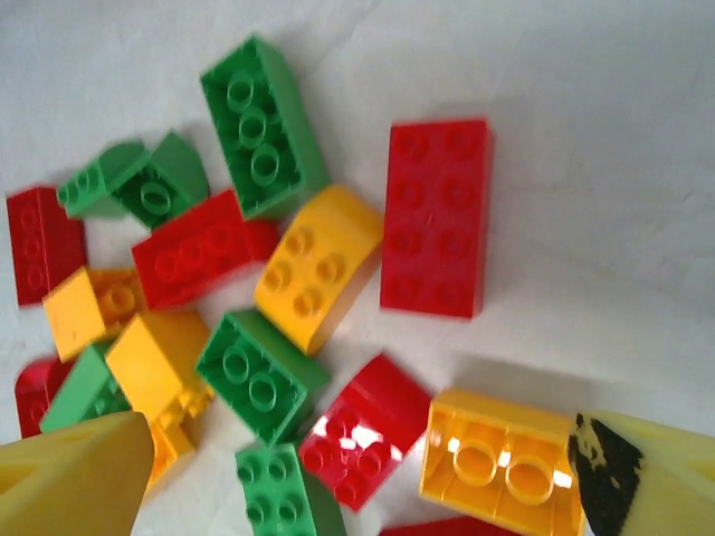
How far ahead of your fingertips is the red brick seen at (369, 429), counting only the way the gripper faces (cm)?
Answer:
The red brick seen at (369, 429): 5 centimeters.
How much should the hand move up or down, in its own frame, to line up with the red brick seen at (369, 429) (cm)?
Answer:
Move the gripper 5 centimeters down.
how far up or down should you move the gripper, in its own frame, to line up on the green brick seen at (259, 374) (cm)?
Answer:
Shift 4 centimeters down.
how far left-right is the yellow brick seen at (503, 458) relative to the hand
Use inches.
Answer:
Approximately 2 inches right.
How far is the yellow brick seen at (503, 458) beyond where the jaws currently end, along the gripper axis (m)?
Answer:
The yellow brick seen at (503, 458): 0.03 meters.
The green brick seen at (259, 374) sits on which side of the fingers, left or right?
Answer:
Pretty sure it's left.
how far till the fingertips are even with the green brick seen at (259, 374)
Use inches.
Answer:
The green brick seen at (259, 374): 3 inches.
